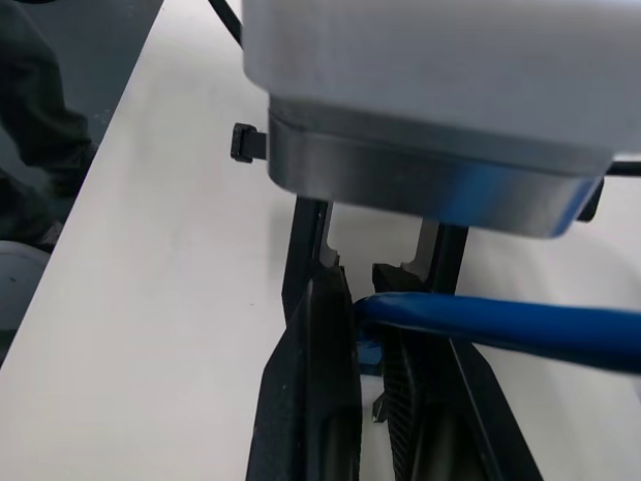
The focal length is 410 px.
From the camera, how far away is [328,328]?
0.072 metres

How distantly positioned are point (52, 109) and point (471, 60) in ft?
3.106

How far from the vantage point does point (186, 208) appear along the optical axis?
0.184 metres

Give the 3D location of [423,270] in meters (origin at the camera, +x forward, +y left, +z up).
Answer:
(0.118, -0.030, -0.009)

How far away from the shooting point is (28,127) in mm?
778

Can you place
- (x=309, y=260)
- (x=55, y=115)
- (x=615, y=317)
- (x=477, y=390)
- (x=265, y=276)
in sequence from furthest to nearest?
(x=55, y=115) > (x=265, y=276) > (x=309, y=260) > (x=477, y=390) > (x=615, y=317)

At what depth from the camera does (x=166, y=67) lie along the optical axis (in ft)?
0.749

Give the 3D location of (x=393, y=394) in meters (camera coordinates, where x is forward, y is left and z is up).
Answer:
(0.074, -0.013, -0.028)

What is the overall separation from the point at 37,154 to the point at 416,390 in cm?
101.3

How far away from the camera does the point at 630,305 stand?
173 millimetres

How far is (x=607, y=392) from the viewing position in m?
0.151

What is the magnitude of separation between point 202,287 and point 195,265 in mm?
11

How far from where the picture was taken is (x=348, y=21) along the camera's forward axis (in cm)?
4.3

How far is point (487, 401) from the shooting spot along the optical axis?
61mm

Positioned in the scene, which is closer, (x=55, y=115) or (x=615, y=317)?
(x=615, y=317)

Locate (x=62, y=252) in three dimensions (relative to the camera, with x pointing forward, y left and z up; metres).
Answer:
(0.163, 0.105, -0.005)

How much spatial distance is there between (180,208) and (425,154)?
15.1cm

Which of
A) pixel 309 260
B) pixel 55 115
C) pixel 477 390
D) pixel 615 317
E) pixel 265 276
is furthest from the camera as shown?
pixel 55 115

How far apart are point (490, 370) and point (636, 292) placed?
0.156 metres

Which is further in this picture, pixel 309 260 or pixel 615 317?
pixel 309 260

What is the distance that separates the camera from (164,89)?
0.220 m

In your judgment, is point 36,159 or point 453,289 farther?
point 36,159

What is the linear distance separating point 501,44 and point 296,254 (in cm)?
7.9
